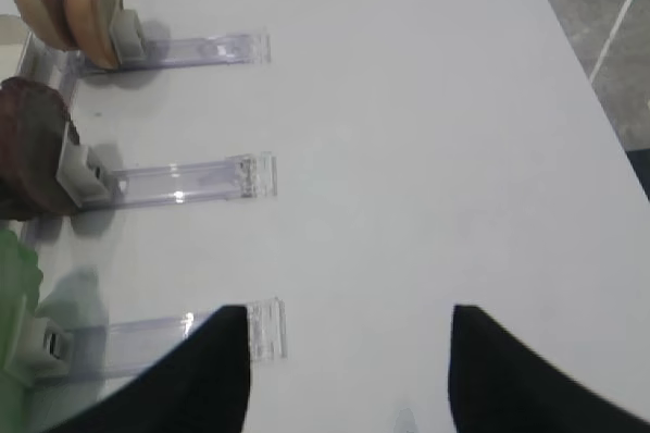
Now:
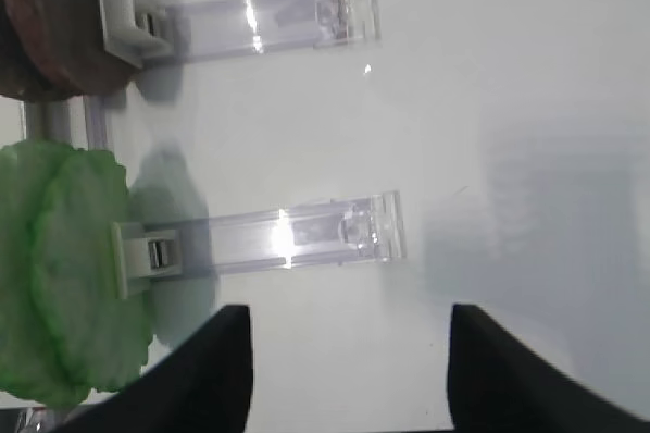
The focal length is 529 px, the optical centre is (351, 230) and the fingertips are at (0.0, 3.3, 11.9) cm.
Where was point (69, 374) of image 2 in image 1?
out of view
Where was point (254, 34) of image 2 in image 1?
[178, 190]
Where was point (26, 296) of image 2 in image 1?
out of view
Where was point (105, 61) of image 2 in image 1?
[54, 187]
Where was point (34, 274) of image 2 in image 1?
out of view
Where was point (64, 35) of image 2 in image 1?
[29, 151]
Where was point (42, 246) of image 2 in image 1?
out of view
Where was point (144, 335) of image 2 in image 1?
out of view
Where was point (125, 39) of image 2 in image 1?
[74, 180]
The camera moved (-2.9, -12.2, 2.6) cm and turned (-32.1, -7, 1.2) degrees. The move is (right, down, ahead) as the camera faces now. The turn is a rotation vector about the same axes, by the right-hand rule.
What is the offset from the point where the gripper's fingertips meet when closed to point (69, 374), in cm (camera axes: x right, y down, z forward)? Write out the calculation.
Same point in image 1: out of view, so can't triangulate
Estimated depth ≈ 21.9 cm
Right of the camera ≈ -11.5 cm
Down from the camera ≈ 5.9 cm
Offset = (right, down, depth) - fingertips = (-11.5, 5.9, 21.9) - (0.0, 3.3, 11.9) = (-11.5, 2.6, 10.0) cm
Would closing now pinch that exact spot? no
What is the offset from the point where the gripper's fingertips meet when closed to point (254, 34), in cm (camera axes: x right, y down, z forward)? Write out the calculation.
Same point in image 1: (178, 190)
Lens distortion: small
Corrected for the turn = (178, 190) rotated by (32.1, 7, -1.2) degrees = (213, -148)
Disparity in y = -148 - 34 = -182 px
Pixels from centre = -148 - 230 = -378 px
Depth = (focal length × move down - pixels from centre × move ahead) / disparity = (529 × (-12.2) - (-378) × 2.6) / (-182) = (-6453.8 - (-982.8)) / (-182) = -5471 / (-182) = 30.1 cm
Right of the camera ≈ -5.4 cm
Down from the camera ≈ -11.0 cm
Offset = (right, down, depth) - fingertips = (-5.4, -11.0, 30.1) - (0.0, 3.3, 11.9) = (-5.4, -14.3, 18.2) cm
Would closing now pinch that exact spot? no
